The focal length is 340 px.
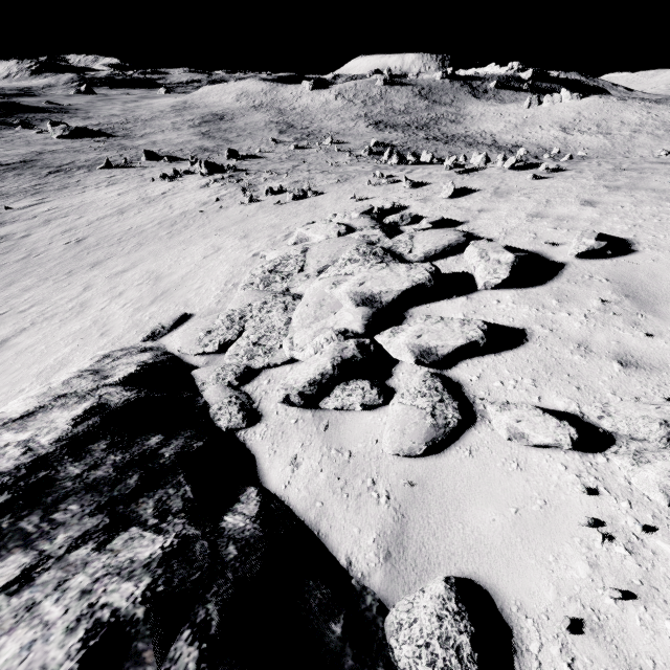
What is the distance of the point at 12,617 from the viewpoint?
2014 mm

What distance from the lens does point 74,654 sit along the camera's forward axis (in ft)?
5.99

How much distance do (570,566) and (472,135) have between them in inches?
2897

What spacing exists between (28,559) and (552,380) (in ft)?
15.3

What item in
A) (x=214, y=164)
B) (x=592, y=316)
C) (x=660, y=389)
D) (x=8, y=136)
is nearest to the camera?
(x=660, y=389)

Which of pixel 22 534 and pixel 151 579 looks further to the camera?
pixel 22 534

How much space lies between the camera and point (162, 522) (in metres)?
2.76

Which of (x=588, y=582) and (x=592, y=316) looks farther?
(x=592, y=316)

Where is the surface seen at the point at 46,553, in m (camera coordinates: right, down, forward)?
(-2.10, 1.59, 2.43)

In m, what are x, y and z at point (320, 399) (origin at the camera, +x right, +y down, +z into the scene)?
(-0.17, 0.78, 4.05)

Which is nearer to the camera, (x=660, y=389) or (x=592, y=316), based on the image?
(x=660, y=389)

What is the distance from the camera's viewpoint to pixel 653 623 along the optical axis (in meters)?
1.94

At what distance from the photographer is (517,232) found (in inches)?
257

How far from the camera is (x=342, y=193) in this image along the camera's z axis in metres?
13.7

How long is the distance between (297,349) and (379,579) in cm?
295

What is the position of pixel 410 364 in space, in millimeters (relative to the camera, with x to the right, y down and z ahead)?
(956, 376, 4219)

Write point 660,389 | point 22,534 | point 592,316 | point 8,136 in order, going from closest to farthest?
point 22,534 < point 660,389 < point 592,316 < point 8,136

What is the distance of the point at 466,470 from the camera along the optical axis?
2961 millimetres

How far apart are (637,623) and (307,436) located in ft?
9.31

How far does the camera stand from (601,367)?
336cm

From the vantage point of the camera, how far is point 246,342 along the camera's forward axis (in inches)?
207

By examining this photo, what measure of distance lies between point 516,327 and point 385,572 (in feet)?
10.3

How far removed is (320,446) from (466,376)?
1811 mm
